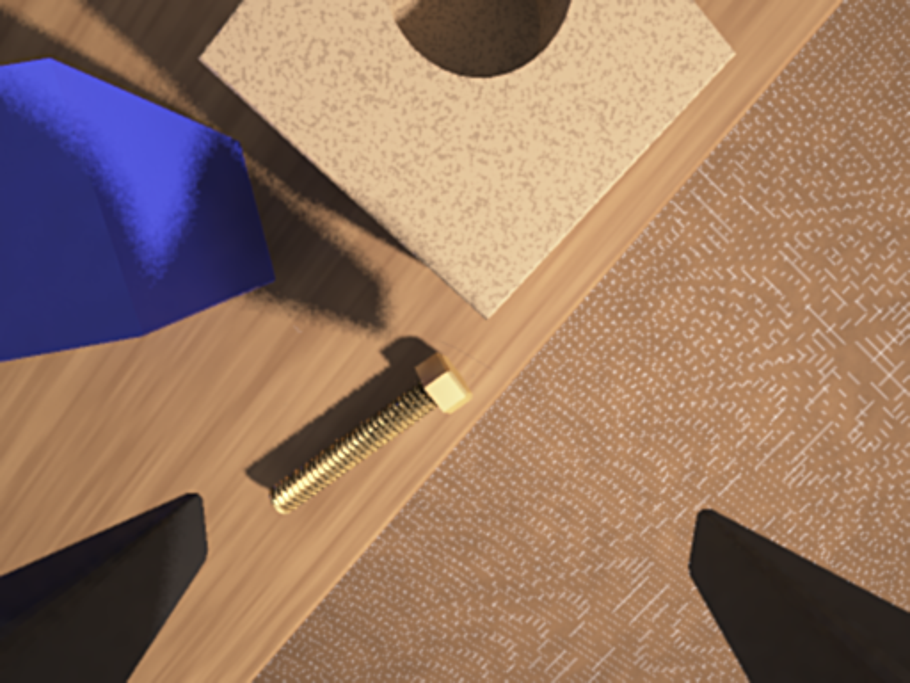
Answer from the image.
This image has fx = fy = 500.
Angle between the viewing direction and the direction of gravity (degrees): 14
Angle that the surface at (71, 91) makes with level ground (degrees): 90
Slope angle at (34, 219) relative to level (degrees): 0
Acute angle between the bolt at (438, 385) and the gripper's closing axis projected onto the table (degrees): 38
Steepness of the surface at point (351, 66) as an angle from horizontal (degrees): 0
